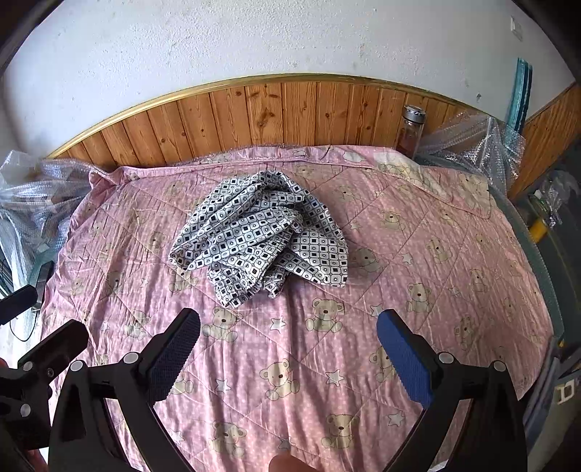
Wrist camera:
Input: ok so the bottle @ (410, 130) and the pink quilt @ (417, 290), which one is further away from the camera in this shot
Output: the bottle
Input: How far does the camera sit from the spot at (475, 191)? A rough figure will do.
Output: about 49 cm
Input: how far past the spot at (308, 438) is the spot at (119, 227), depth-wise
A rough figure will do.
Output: about 24 cm
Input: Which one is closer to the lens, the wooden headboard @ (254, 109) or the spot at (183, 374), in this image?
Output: the spot at (183, 374)
